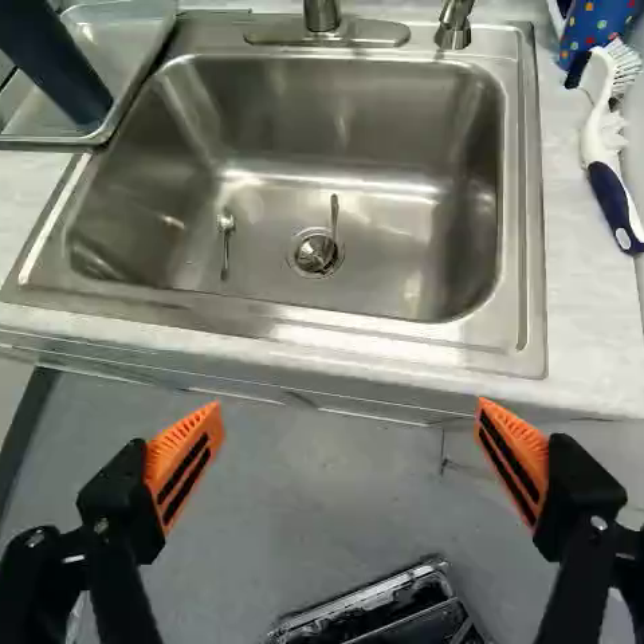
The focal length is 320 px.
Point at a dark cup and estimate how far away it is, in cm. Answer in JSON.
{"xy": [38, 54], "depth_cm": 36.0}
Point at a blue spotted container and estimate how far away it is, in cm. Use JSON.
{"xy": [596, 26], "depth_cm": 35.9}
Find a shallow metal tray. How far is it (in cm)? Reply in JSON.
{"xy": [126, 47], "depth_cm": 51.3}
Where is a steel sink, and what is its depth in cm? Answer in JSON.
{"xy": [307, 146], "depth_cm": 60.5}
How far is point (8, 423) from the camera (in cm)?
110.7
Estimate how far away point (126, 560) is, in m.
0.094
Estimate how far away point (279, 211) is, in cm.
64.3
